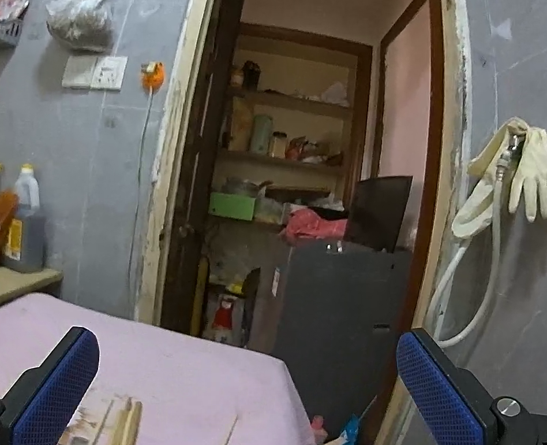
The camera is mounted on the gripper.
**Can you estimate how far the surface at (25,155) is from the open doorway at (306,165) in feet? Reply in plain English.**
My estimate is 5.2 feet.

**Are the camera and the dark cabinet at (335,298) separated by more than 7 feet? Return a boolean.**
false

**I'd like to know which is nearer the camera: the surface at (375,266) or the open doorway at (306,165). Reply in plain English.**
The surface at (375,266) is closest.

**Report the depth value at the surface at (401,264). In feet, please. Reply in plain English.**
About 4.1 feet from the camera.

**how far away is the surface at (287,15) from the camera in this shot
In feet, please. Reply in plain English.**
Its depth is about 6.5 feet.

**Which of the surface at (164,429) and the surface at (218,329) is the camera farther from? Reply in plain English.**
Looks like the surface at (218,329).

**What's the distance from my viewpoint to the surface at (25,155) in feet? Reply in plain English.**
About 2.4 feet from the camera.

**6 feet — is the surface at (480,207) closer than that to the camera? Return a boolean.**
true

